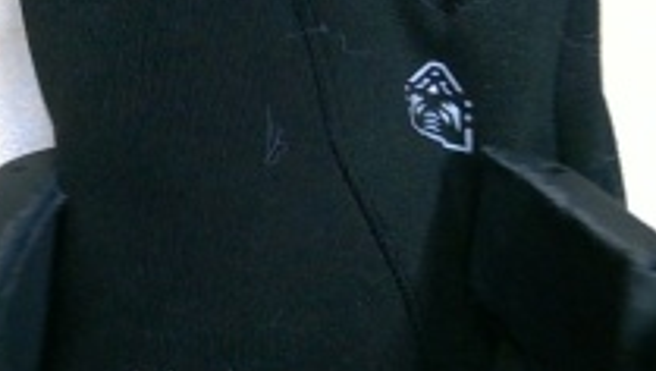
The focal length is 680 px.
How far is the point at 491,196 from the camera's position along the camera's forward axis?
0.326ft

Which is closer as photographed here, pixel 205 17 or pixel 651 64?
pixel 205 17

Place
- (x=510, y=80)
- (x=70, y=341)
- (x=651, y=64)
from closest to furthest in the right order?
(x=70, y=341) < (x=510, y=80) < (x=651, y=64)

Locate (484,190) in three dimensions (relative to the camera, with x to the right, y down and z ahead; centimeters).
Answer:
(2.1, 0.1, 10.0)

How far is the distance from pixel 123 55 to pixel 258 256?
0.034 m

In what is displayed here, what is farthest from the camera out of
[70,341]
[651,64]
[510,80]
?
[651,64]

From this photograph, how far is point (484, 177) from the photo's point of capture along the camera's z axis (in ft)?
0.330

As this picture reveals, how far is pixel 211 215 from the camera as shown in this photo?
90mm

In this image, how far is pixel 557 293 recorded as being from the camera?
88 mm

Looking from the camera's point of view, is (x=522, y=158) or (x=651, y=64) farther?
(x=651, y=64)

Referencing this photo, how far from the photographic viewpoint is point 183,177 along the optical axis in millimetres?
90

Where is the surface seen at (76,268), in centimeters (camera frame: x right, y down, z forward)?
(-3.2, 1.1, 8.4)

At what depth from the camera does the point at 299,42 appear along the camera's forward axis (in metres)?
0.099

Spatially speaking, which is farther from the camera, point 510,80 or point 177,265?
point 510,80

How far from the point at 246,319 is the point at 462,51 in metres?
0.053

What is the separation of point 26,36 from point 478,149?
70mm

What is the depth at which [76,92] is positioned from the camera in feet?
0.297

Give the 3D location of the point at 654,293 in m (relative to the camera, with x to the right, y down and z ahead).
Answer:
(0.033, 0.011, 0.077)

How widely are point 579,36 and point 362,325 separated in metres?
0.063

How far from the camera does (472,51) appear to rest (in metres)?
0.109

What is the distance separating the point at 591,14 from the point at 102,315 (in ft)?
0.311

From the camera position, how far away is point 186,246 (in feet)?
0.290

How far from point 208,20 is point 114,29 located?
0.014 m
